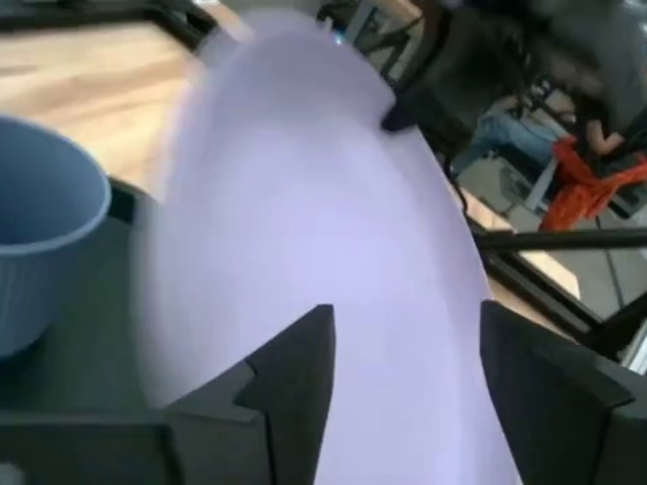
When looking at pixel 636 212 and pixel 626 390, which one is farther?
pixel 636 212

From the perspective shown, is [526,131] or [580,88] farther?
[526,131]

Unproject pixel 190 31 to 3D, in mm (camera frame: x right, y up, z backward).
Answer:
(-169, 271, -577)

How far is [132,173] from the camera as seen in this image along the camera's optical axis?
1.257 feet

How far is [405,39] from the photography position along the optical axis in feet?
8.69

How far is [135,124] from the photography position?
1.399 feet

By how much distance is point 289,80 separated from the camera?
0.621 ft

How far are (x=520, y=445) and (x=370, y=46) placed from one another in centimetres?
251.2

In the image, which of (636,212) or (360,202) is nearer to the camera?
(360,202)

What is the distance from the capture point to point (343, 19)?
246.1cm

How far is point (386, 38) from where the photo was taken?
2.46 m

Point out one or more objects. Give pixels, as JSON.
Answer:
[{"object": "plate", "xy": [318, 243]}]

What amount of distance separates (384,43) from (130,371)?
263.2 cm

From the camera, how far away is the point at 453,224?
0.27 metres

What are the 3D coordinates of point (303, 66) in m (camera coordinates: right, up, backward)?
(-0.008, 0.077, -0.193)

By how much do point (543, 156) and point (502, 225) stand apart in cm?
169.3

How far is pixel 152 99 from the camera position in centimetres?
46.6

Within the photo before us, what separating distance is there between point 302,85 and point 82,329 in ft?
0.65
